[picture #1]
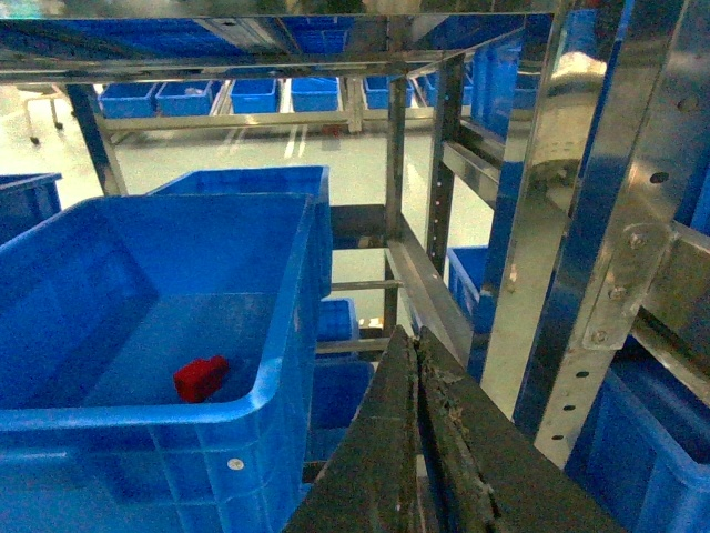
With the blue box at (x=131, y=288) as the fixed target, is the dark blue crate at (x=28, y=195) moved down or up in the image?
down
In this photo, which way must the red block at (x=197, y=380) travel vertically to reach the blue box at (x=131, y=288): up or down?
up
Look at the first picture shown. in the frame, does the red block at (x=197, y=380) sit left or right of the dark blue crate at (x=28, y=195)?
right
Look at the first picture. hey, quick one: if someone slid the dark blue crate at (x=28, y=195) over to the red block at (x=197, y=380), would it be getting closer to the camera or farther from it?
closer
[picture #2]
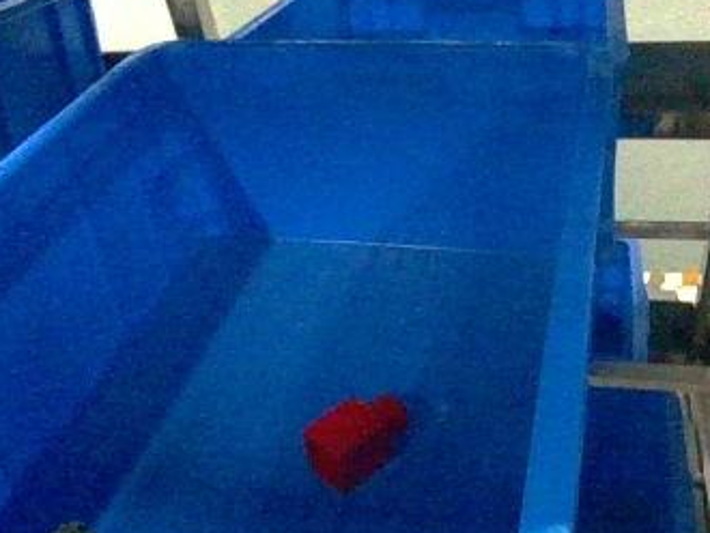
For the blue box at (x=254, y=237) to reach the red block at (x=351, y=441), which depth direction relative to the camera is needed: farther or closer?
closer
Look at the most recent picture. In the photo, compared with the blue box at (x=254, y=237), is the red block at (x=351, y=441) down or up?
down
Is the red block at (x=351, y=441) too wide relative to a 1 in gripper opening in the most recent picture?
Yes.
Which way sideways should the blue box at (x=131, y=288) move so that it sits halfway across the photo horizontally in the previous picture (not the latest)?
right
